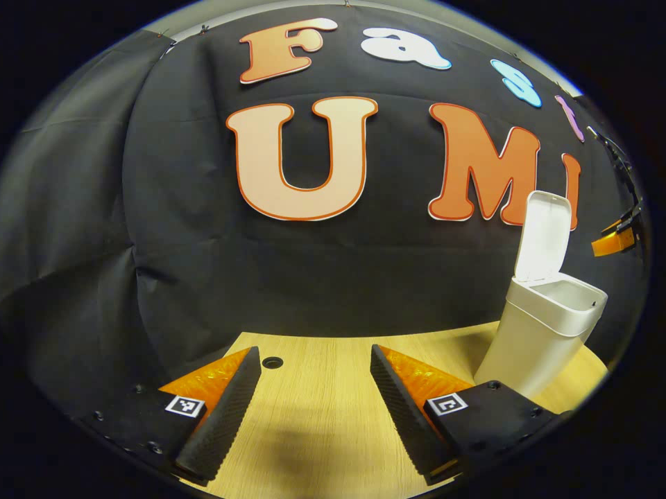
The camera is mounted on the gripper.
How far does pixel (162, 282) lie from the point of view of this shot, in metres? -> The camera is 0.396 metres from pixel (162, 282).
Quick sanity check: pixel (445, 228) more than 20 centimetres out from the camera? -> yes
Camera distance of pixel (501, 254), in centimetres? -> Depth: 46.2 centimetres.
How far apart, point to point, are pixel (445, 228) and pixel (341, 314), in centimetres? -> It comes to 34.3 centimetres.
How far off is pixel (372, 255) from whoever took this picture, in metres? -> Depth: 0.479 metres.
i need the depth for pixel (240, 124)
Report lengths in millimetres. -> Estimated at 392 millimetres.
